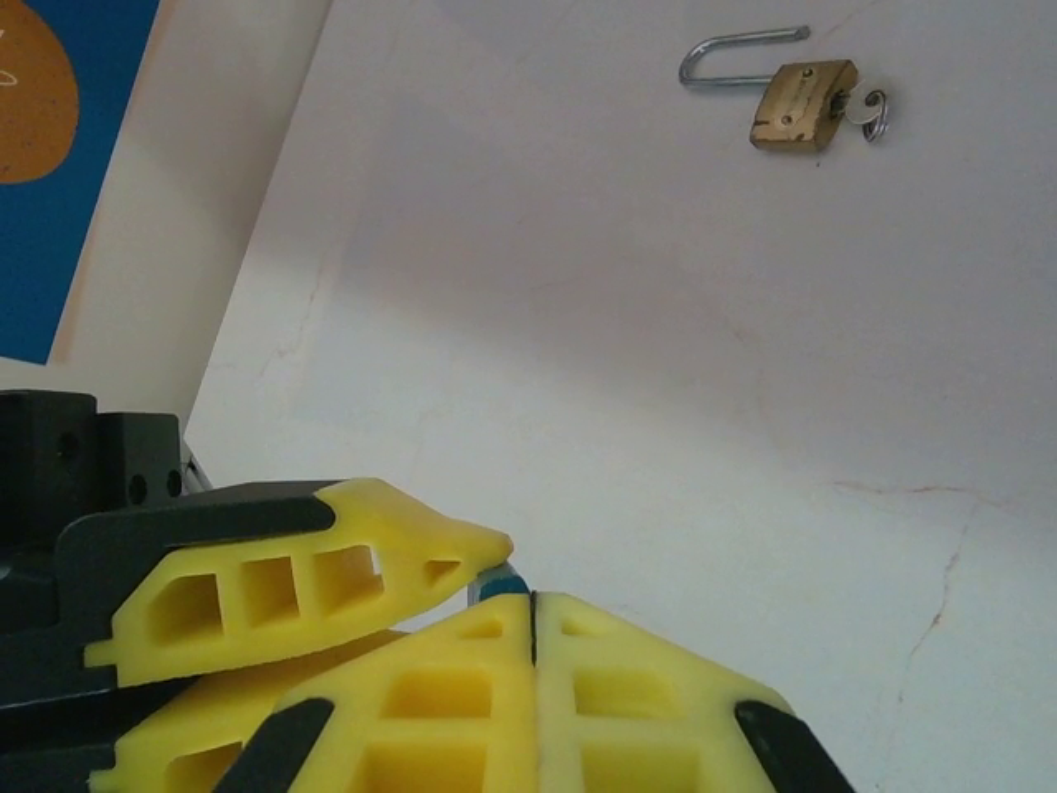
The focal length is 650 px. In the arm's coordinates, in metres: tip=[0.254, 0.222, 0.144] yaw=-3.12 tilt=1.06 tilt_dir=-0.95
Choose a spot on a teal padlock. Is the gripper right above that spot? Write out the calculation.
Teal padlock: at (507, 579)
Where the gripper would land: (864, 626)
Gap right in the image ≈ -0.014 m
Gap up in the image ≈ 0.007 m
Image right, in the arm's axes = (cos(yaw), sin(yaw)) = (cos(-3.12), sin(-3.12)) = (-1.000, -0.022)
Image up, in the arm's axes = (-sin(yaw), cos(yaw)) = (0.022, -1.000)
Move = gap right × image right + gap up × image up = -0.014 × (-1.000, -0.022) + 0.007 × (0.022, -1.000) = (0.014, -0.007) m
Target = tip + move = (0.254, 0.222) + (0.014, -0.007) = (0.268, 0.215) m
Length of the move = √(0.014² + (-0.007)²) = 0.016 m
Lined up (within 0.02 m)? 0.016 < 0.02, so yes
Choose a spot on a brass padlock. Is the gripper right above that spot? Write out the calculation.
Brass padlock: at (805, 103)
Where the gripper would land: (864, 626)
Gap right in the image ≈ 0.014 m (measured parallel to the ground, though from here the point appears left of the landing spot)
Gap up in the image ≈ 0.167 m
Image right, in the arm's axes = (cos(yaw), sin(yaw)) = (cos(-3.12), sin(-3.12)) = (-1.000, -0.022)
Image up, in the arm's axes = (-sin(yaw), cos(yaw)) = (0.022, -1.000)
Move = gap right × image right + gap up × image up = 0.014 × (-1.000, -0.022) + 0.167 × (0.022, -1.000) = (-0.010, -0.167) m
Target = tip + move = (0.254, 0.222) + (-0.010, -0.167) = (0.244, 0.055) m
Length of the move = √((-0.010)² + (-0.167)²) = 0.167 m
Lined up (within 0.02 m)? 0.167 ≥ 0.02, so no
